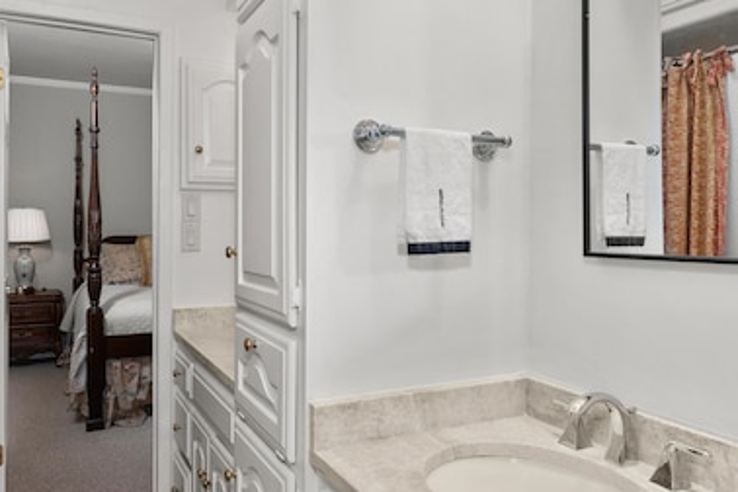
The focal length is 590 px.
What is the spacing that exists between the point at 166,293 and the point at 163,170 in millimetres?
533

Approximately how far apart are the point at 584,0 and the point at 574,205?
0.46 meters

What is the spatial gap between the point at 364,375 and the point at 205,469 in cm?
105

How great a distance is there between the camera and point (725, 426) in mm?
1076

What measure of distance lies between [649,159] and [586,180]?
0.46ft

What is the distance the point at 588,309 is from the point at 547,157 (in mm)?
372

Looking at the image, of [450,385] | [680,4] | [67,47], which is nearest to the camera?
[680,4]

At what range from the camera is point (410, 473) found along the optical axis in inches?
43.0

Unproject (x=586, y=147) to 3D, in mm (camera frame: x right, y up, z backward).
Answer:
(482, 220, -1330)

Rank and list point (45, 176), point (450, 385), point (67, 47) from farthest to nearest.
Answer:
point (45, 176) → point (67, 47) → point (450, 385)

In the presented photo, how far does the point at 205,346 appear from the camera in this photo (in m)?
2.21

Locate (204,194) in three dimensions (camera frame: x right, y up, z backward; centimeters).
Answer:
(-74, 23, -261)

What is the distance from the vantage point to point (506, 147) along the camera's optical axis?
1440mm

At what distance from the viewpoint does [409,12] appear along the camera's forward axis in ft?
4.26

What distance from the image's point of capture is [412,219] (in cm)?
125

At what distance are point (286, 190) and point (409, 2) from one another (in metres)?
0.49

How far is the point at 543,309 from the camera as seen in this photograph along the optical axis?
1458mm

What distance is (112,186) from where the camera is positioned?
5783 mm

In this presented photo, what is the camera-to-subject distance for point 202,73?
2.59 m

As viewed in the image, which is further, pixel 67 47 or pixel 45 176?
pixel 45 176

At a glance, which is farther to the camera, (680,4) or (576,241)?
(576,241)

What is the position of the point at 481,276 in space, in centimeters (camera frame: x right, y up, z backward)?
(27, -7, -143)

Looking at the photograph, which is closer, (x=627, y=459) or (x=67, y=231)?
(x=627, y=459)
